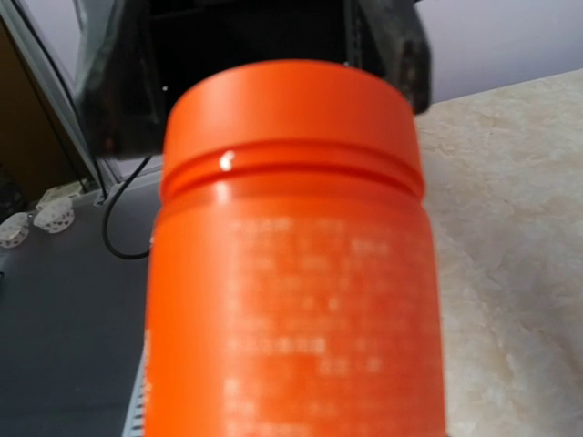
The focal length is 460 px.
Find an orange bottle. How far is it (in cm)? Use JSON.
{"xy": [294, 311], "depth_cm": 5.8}
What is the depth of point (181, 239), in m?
0.07
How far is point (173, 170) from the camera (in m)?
0.07
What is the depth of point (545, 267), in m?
0.38
